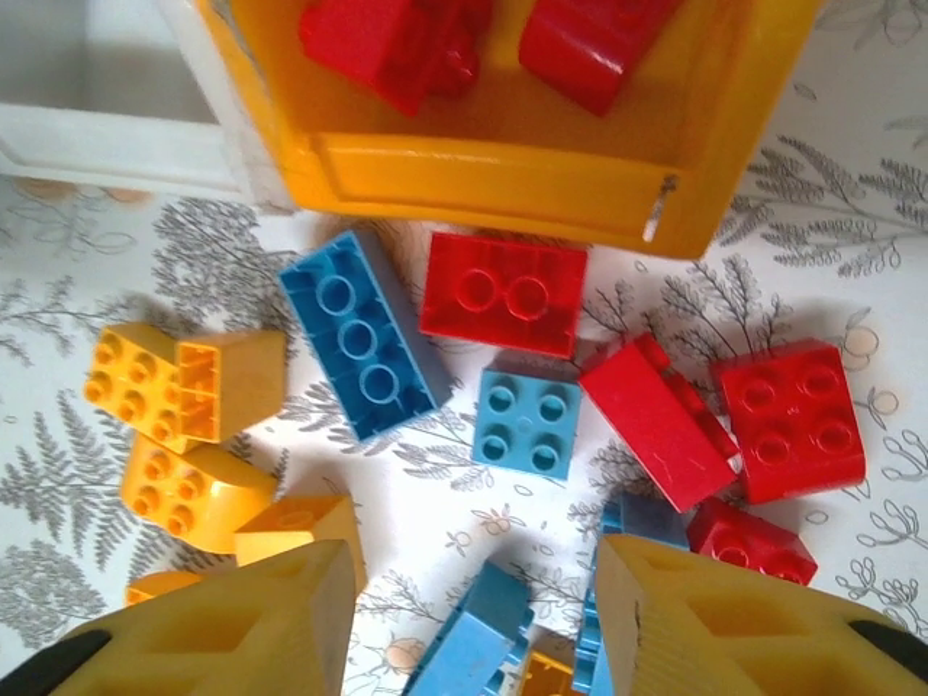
Operator: What's the left-right and up-down distance between where the gripper is pointing and the orange bin at [493, 180]?
Robot: 0.6 centimeters right, 4.9 centimeters up
Operator: How far is the orange bin at [493, 180] from where the picture was taken?
Robot: 14.9 centimeters
